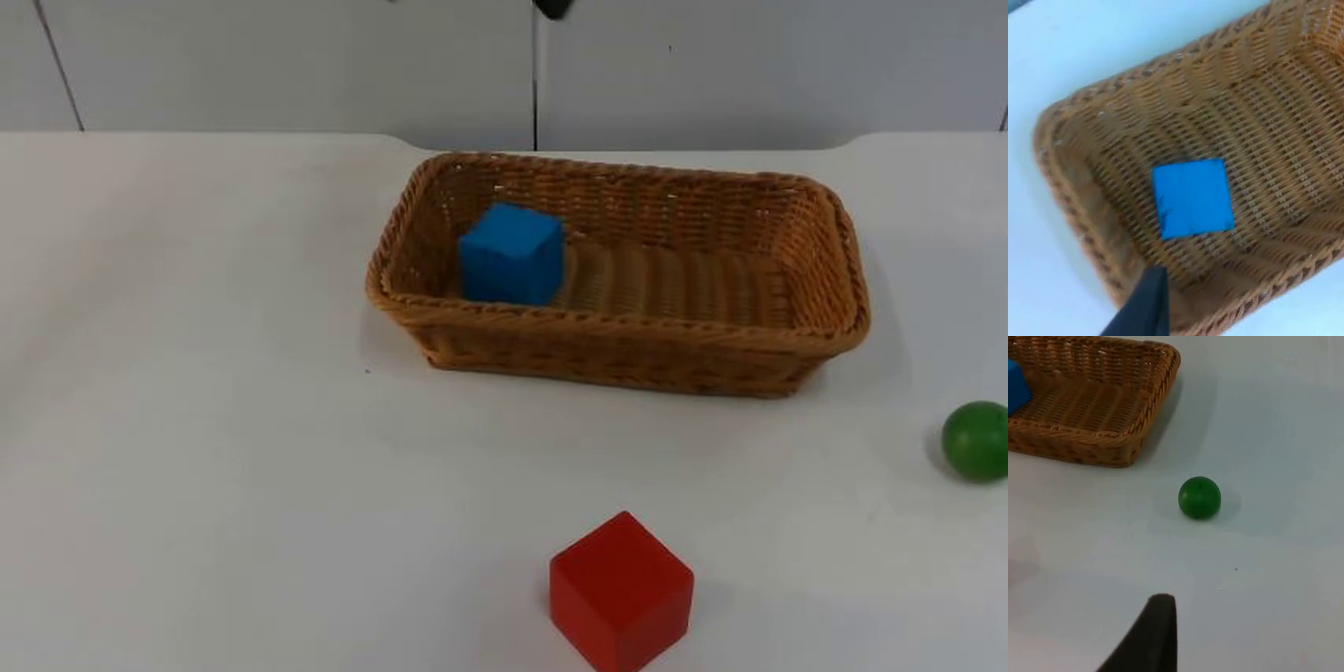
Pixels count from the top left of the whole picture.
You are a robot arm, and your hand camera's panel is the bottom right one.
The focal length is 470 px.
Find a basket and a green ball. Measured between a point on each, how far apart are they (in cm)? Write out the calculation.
Basket: at (1104, 452), depth ~ 50.4 cm
Green ball: at (1199, 497), depth ~ 45.6 cm
Offset across the image ~ 11.2 cm
Depth offset = 50.4 - 45.6 = 4.8 cm
Distance = sqrt(offset across the image**2 + depth offset**2) = sqrt(11.2**2 + 4.8**2) = 12.2 cm
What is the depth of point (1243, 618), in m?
0.405
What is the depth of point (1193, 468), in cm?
52.8
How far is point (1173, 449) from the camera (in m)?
0.549
